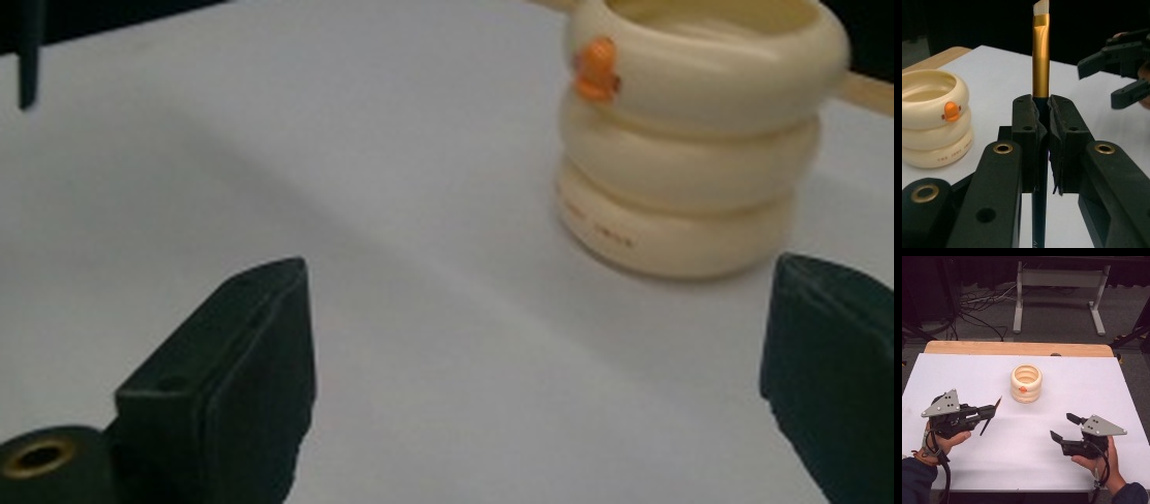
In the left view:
Tell me the distance between the camera and the holder @ x=693, y=116.
a) 2002 millimeters b) 464 millimeters c) 223 millimeters d) 964 millimeters
=> c)
Tell me the distance between the camera and the point at x=505, y=144.
a) 367 millimeters b) 228 millimeters
=> a)
Tell me the distance between the camera and the point at x=247, y=371.
a) 23 millimeters b) 73 millimeters c) 41 millimeters
=> b)
